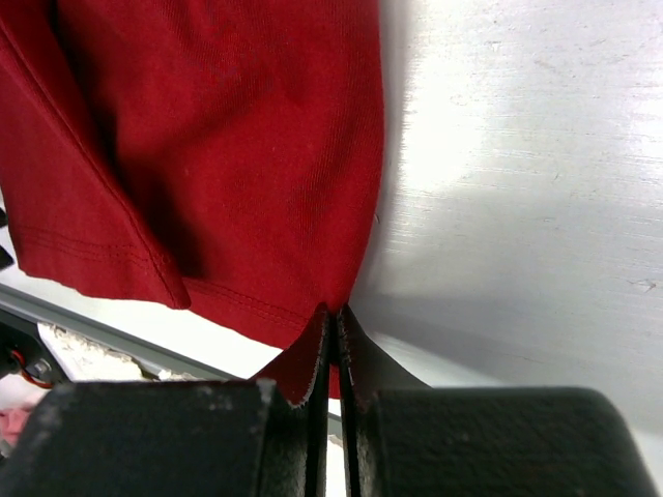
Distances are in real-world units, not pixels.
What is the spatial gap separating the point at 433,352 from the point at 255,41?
0.358 ft

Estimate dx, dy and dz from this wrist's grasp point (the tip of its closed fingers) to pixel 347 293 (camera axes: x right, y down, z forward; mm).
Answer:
(4, -5, -11)

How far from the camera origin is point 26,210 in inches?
7.80

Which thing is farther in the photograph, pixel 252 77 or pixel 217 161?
pixel 217 161

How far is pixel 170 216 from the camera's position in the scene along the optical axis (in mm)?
154

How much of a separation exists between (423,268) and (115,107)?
0.12 m

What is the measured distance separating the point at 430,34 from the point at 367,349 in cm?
7.5

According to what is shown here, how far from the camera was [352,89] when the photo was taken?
3.93 inches

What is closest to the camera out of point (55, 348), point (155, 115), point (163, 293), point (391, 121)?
point (391, 121)

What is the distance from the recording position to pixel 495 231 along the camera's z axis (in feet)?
0.35

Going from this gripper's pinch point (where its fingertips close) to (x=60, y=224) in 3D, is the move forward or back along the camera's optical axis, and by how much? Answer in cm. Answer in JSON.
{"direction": "forward", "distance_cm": 3.9}

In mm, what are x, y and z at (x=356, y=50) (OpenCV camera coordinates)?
(4, -48, 95)

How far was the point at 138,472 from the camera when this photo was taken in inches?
1.17

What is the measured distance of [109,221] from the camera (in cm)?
16.6

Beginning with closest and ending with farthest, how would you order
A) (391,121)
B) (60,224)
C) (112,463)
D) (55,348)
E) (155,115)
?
(112,463), (391,121), (155,115), (60,224), (55,348)

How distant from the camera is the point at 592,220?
0.309ft

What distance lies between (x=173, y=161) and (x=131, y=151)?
0.053 feet

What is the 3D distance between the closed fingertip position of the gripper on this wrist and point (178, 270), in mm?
63

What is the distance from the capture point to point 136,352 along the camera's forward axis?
0.27 m

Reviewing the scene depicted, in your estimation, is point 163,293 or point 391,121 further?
point 163,293

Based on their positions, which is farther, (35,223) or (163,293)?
(35,223)

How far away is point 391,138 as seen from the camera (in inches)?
4.26

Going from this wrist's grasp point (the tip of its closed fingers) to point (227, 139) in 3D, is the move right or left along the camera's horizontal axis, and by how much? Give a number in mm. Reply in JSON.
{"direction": "left", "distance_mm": 33}

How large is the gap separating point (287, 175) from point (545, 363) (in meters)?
0.10

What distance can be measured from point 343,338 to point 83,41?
0.412ft

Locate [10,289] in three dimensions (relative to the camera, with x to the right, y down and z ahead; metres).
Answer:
(-0.277, 0.029, 0.338)

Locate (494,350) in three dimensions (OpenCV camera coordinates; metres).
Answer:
(0.048, 0.030, 0.126)
